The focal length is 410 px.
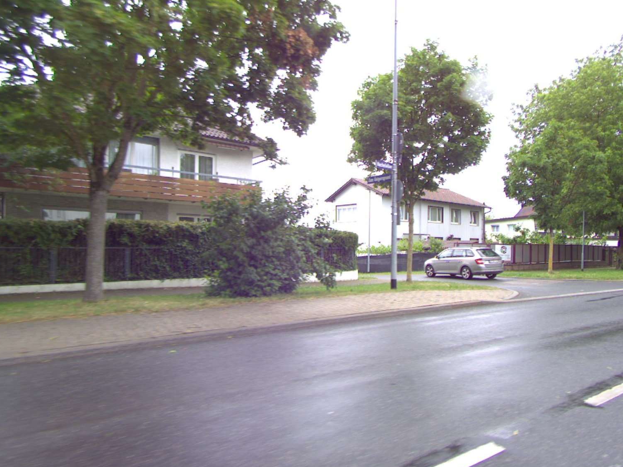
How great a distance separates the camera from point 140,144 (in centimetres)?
1770

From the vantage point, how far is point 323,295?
343 inches

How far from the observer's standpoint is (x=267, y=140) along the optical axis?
968cm

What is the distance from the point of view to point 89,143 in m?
7.94

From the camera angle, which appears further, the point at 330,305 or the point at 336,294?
the point at 336,294

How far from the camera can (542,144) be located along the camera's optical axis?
66.3ft

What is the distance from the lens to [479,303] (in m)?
8.83

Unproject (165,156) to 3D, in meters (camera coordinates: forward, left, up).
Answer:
(17.92, 6.45, 3.25)

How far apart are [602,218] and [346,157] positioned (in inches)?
807

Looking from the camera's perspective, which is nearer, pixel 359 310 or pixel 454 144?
pixel 359 310

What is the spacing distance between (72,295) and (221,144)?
448 inches

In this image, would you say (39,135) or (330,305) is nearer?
(330,305)

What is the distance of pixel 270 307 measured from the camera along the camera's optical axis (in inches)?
284

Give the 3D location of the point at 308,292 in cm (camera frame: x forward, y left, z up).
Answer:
(930, 9, -130)

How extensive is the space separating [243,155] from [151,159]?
4.41 m

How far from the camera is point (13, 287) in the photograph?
34.4 feet

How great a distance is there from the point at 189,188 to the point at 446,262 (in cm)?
1241

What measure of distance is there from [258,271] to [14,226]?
6.79 meters

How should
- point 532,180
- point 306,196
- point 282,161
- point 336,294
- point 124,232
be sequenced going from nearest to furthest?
point 336,294, point 282,161, point 306,196, point 124,232, point 532,180

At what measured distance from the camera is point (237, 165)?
20154mm

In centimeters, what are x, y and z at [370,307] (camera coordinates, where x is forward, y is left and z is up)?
(758, -109, -132)

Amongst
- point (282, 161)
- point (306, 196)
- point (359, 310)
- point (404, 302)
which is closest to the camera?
point (359, 310)

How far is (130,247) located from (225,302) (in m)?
6.82
